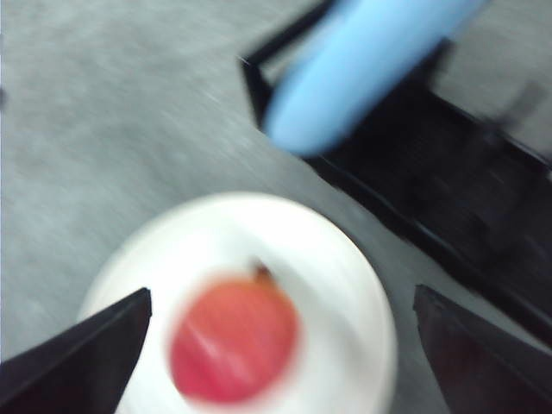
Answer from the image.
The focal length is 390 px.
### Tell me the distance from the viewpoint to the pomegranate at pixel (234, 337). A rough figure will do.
It's roughly 23 centimetres from the lens.

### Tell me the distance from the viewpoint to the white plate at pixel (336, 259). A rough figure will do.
It's roughly 27 centimetres from the lens.

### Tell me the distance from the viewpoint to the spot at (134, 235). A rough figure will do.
It's roughly 32 centimetres from the lens.

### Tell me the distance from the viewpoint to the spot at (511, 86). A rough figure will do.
It's roughly 33 centimetres from the lens.

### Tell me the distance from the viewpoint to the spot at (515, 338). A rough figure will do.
It's roughly 9 centimetres from the lens.

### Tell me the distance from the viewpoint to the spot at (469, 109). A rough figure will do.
It's roughly 33 centimetres from the lens.

